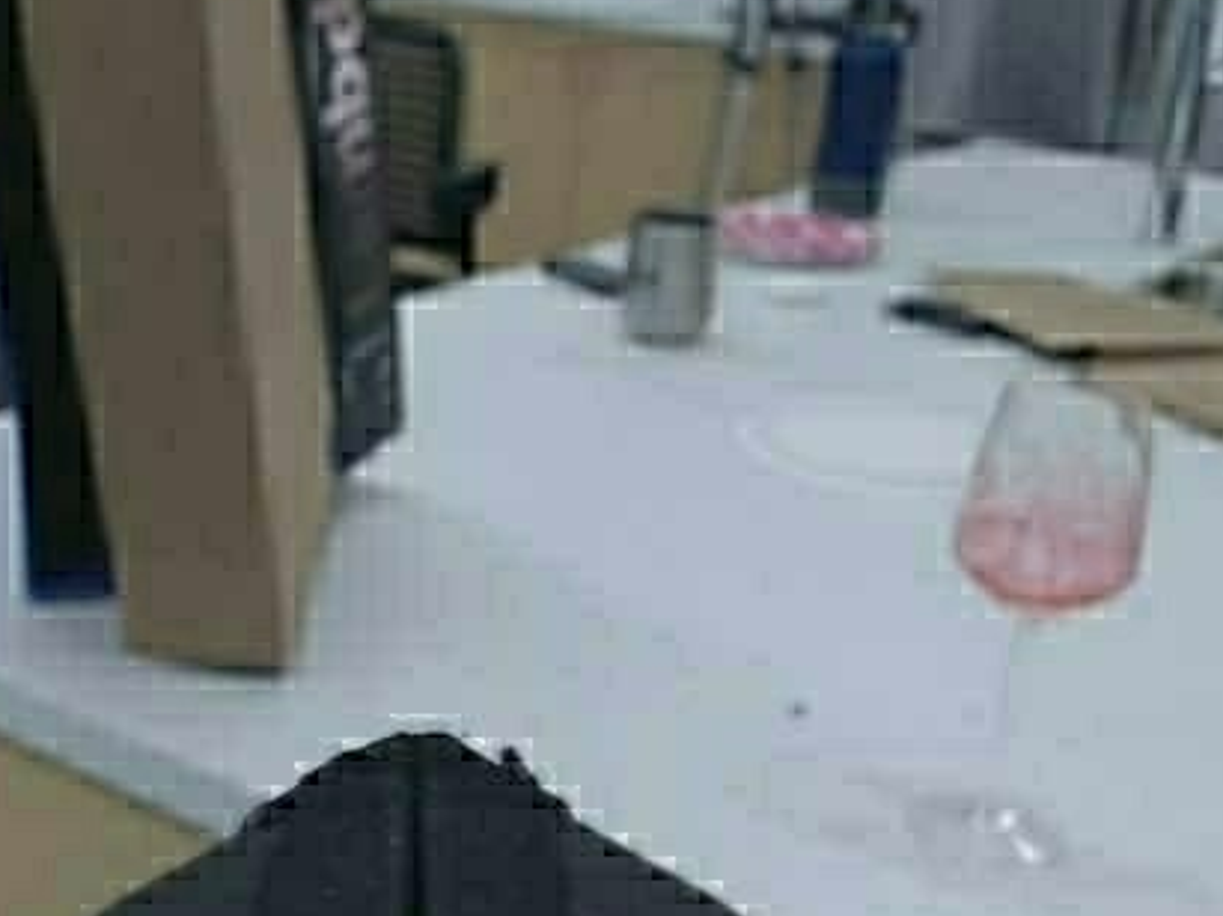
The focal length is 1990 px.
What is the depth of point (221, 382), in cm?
98.5
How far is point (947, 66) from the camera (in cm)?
392.8
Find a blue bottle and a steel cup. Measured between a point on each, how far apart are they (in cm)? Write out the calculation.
Blue bottle: at (858, 117), depth ≈ 216.9 cm
Steel cup: at (668, 275), depth ≈ 163.8 cm
Offset in the image plane ≈ 39.6 cm
Depth offset = 216.9 - 163.8 = 53.1 cm
Straight-line distance = √(offset in the image plane² + depth offset²) = √(39.6² + 53.1²) = 66.2 cm
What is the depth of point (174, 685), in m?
1.046
